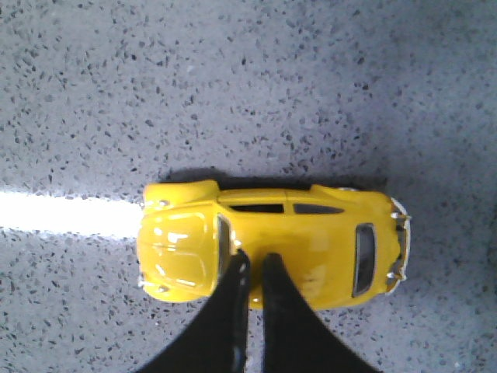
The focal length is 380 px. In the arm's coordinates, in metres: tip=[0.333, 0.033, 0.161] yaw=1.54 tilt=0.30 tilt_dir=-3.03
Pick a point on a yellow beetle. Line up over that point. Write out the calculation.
Yellow beetle: pixel (340, 238)
Going straight down, the gripper lands at: (257, 243)
Error right in the image ≈ 0.030 m
Error up in the image ≈ 0.009 m
Image right, in the arm's axes = (cos(yaw), sin(yaw)) = (cos(1.54), sin(1.54)) = (0.031, 1.000)
Image up, in the arm's axes = (-sin(yaw), cos(yaw)) = (-1.000, 0.031)
Move = error right · image right + error up · image up = 0.030 · (0.031, 1.000) + 0.009 · (-1.000, 0.031) = (-0.008, 0.030) m
Goal = tip + move = (0.333, 0.033) + (-0.008, 0.030) = (0.325, 0.063) m
Length of the move = √((-0.008)² + 0.030²) = 0.031 m
Lined up already (within 0.02 m)? 0.031 ≥ 0.02, so no
